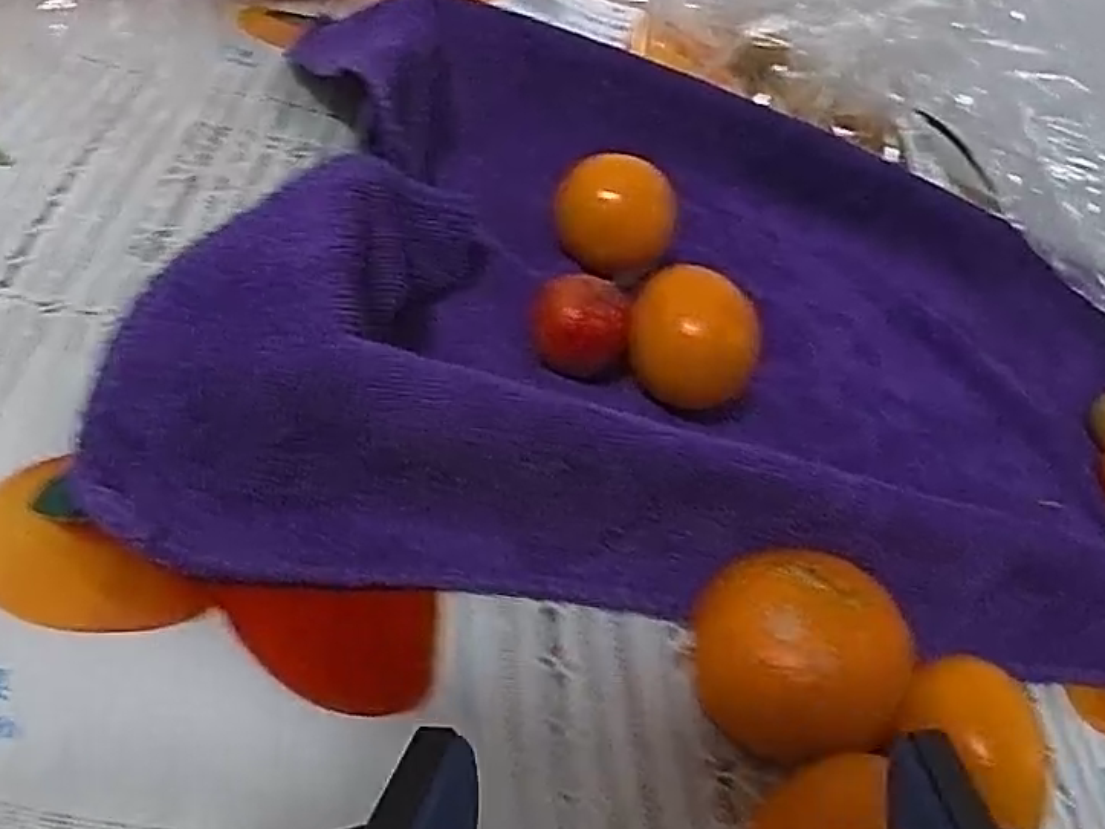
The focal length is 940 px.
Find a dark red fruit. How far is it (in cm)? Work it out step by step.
Position in the image: (583, 314)
Edge pixels: (532, 325), (628, 325)
Size in the image = 628 - 532 = 96 px
Real size ≈ 2.2 cm
Distance = focal length * real size / size in the image = 940 * 2.2 / 96 = 21.5 cm
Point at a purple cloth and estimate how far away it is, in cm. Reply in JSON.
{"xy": [327, 396], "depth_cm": 14.0}
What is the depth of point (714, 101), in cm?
32.1
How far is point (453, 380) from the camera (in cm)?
14.6
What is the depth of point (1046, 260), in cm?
37.7
